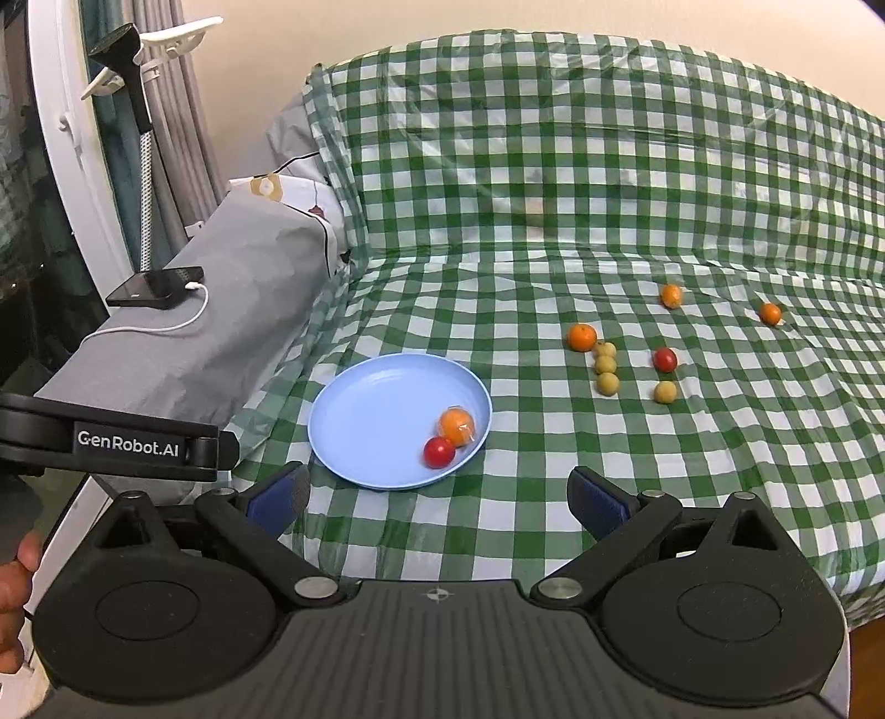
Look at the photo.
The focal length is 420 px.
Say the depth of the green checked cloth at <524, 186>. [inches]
27.6 in
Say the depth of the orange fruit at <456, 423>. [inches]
16.2 in
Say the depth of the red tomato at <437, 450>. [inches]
15.6 in
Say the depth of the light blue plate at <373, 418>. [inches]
18.2 in
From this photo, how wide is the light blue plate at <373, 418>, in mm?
196 mm
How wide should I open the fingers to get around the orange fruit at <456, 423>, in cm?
3.9 cm
